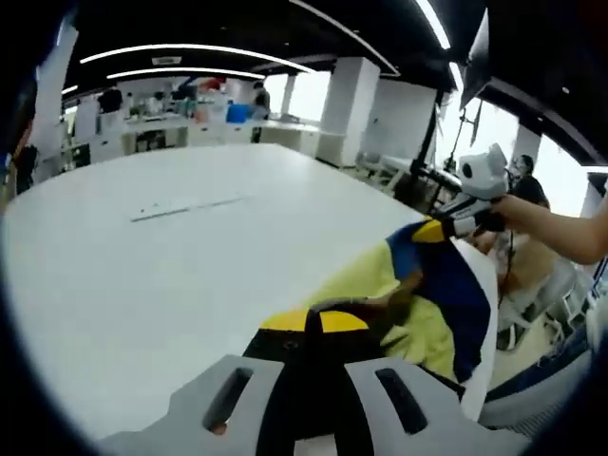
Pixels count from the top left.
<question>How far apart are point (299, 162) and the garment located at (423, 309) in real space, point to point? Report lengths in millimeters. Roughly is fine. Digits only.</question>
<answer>723</answer>
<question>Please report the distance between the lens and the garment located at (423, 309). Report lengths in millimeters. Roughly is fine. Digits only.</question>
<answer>217</answer>
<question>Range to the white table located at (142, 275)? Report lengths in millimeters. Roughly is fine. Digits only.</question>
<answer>184</answer>
